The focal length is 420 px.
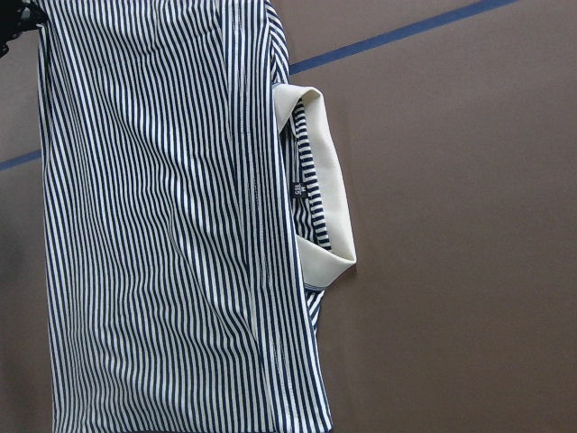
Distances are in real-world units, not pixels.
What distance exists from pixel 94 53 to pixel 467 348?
469 mm

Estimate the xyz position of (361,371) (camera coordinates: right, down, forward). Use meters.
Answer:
(0.058, 0.127, 0.339)

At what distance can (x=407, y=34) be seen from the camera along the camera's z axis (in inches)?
14.14

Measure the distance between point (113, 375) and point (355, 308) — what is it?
0.248 m

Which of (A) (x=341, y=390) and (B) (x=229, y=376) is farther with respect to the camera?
(B) (x=229, y=376)

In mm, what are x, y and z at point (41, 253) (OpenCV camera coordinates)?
(-273, 43, 457)

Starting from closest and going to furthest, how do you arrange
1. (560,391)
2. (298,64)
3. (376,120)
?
(560,391), (376,120), (298,64)

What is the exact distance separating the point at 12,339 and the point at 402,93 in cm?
47.7

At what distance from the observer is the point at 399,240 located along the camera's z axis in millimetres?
342

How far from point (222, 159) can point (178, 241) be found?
8.7 centimetres

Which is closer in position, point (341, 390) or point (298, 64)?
point (341, 390)

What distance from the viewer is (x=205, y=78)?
416 millimetres

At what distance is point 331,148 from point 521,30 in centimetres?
17.7

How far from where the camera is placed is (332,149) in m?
0.359

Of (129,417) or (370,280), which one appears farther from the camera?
(129,417)

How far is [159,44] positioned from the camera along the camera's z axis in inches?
17.07

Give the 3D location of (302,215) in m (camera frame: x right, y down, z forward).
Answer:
(0.011, 0.000, 0.364)

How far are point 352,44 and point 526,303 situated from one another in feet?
0.844

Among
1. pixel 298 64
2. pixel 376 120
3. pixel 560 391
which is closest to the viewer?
pixel 560 391

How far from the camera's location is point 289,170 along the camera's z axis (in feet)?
1.214

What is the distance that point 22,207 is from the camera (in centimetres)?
47.4

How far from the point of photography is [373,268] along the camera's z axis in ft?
1.134

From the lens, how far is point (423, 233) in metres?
0.337
